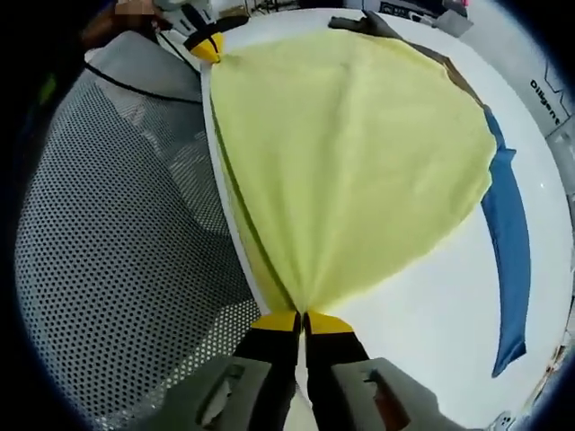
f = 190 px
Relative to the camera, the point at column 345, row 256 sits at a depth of 12.3 centimeters.
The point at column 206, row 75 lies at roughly 18.0 centimeters from the camera.
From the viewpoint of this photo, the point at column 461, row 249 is 12.1 centimeters away.
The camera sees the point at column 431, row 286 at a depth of 11.7 centimeters.
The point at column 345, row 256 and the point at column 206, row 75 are 28.7 centimeters apart.
